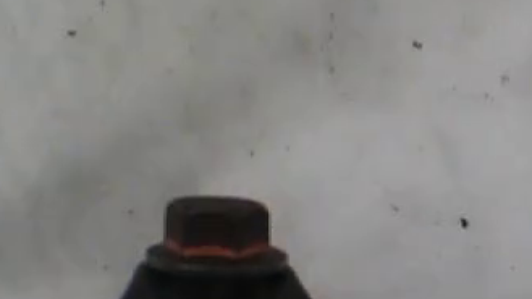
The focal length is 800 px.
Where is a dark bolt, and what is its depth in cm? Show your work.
Pixel: (219, 225)
Opposite edges: (163, 220), (268, 226)
Apparent size = sqrt((268 - 163)^2 + (226 - 220)^2) = 105 px
Physical size ≈ 1.5 cm
Distance from the camera = focal length * physical size / apparent size = 800 * 1.5 / 105 = 11.4 cm
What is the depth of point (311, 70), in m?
0.160
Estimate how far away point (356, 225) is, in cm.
15.9
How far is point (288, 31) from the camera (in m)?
0.160
